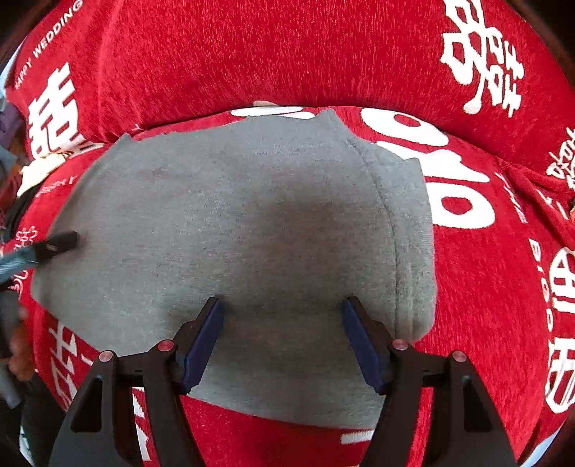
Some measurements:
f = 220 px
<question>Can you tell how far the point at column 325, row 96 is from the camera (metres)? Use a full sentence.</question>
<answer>The z-distance from the camera to the point at column 325, row 96 is 0.236 m.</answer>
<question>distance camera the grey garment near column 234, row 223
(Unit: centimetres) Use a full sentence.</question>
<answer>The grey garment near column 234, row 223 is at a depth of 16.1 cm.</answer>
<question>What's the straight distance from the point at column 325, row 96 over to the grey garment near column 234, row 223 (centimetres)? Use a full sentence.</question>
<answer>The distance from the point at column 325, row 96 to the grey garment near column 234, row 223 is 21.2 cm.</answer>
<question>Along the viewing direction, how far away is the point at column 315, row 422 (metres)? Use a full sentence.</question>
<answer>In this image, the depth of the point at column 315, row 422 is roughly 0.095 m.</answer>
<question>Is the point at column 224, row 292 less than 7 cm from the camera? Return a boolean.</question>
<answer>False</answer>
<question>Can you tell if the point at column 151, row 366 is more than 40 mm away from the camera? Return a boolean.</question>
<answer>True</answer>
